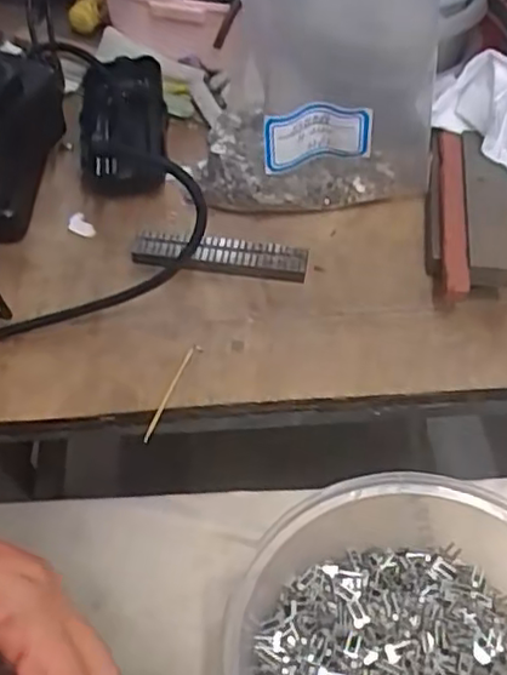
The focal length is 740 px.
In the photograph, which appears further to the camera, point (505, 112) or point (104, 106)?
point (104, 106)

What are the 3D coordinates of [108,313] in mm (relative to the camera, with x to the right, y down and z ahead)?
(-78, -13, 396)

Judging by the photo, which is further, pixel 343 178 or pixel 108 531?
pixel 343 178

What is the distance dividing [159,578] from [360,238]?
8.83 inches

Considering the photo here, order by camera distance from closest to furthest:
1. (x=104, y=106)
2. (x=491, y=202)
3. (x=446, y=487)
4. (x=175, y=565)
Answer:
(x=446, y=487) < (x=175, y=565) < (x=491, y=202) < (x=104, y=106)

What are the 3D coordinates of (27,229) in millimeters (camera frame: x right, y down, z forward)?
(-134, -64, 434)

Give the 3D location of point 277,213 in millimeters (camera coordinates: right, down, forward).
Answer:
(14, -74, 443)

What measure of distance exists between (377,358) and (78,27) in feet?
1.12

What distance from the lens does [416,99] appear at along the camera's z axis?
1.399 ft

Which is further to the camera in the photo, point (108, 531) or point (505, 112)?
point (505, 112)

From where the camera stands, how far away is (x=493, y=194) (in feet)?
1.41

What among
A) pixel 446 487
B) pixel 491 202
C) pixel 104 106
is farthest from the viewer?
pixel 104 106

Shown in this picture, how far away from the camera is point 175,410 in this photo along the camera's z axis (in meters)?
0.37

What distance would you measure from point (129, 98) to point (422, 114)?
0.629ft

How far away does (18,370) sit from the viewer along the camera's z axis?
1.229ft

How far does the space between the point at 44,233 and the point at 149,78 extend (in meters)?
0.14

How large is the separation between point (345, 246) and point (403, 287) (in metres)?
0.04

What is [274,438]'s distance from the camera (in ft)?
1.45

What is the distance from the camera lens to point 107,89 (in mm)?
477

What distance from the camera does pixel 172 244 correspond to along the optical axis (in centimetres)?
41.8

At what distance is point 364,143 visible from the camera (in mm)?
402

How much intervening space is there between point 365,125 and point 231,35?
12.1 centimetres

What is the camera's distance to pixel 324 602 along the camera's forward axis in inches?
11.69
